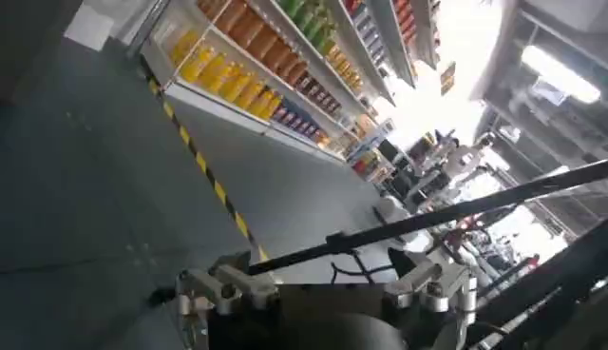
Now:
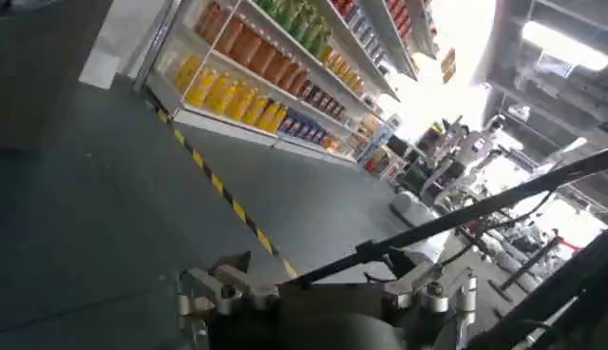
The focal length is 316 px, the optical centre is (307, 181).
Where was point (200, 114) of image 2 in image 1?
[193, 91]
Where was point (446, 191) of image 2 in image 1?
[429, 201]
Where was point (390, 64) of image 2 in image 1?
[391, 68]
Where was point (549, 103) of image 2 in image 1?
[539, 128]
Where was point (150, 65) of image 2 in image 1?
[146, 32]
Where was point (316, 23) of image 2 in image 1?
[321, 15]
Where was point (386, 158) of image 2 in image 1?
[375, 161]
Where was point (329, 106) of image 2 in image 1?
[325, 101]
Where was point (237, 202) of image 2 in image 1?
[220, 183]
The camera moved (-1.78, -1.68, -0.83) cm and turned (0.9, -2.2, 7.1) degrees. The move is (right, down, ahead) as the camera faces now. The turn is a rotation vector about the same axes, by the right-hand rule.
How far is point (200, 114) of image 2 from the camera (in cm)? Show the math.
Same point in image 1: (193, 91)
Lens distortion: small
Corrected for the turn = (193, 91) rotated by (-0.9, 2.2, -7.1) degrees = (197, 111)
Parallax in x = 197 - 200 = -3 px, too small to triangulate
Depth by eye ≈ 173.5 cm
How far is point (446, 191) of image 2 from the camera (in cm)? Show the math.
Same point in image 1: (429, 201)
Lens distortion: small
Corrected for the turn = (429, 201) rotated by (-0.9, 2.2, -7.1) degrees = (445, 190)
Parallax in x = 445 - 446 = -1 px, too small to triangulate
Depth by eye ≈ 346.5 cm
